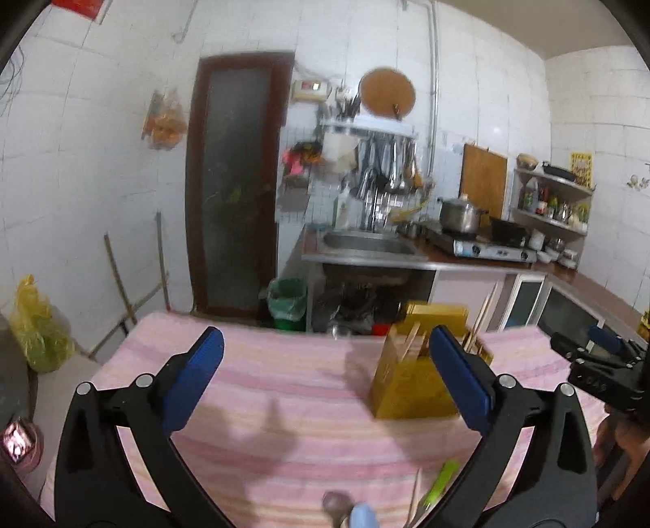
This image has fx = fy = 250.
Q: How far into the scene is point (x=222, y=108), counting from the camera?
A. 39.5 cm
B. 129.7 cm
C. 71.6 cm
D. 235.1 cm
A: B
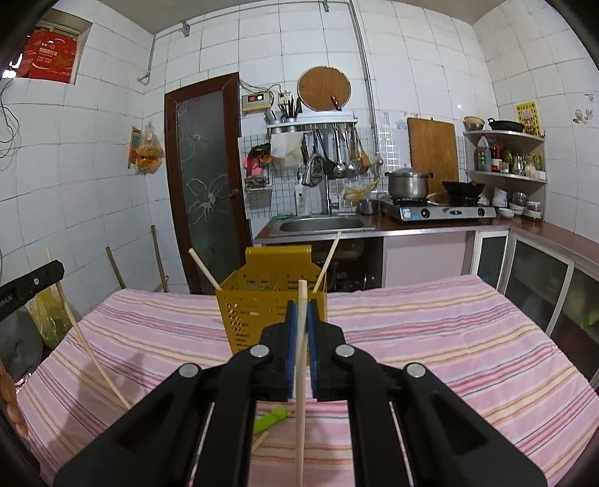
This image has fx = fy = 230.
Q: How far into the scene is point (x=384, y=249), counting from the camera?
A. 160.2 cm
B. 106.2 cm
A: B
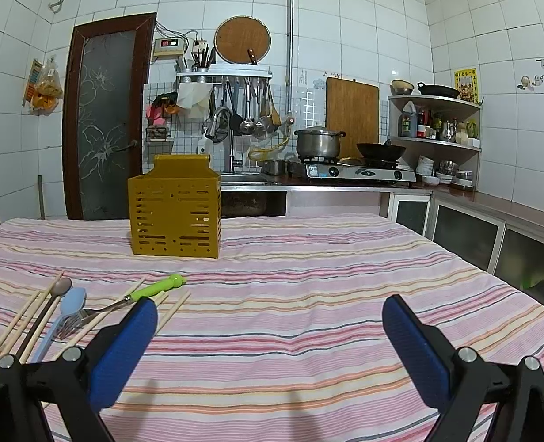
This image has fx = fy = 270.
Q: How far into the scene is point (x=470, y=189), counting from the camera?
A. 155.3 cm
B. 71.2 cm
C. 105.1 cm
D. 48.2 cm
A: A
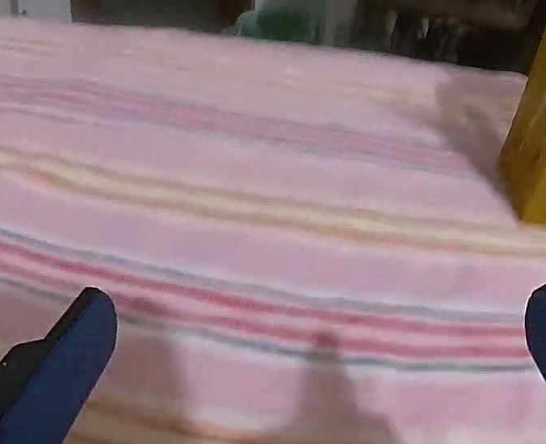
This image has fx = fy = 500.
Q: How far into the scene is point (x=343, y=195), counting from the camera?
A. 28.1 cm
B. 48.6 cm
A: A
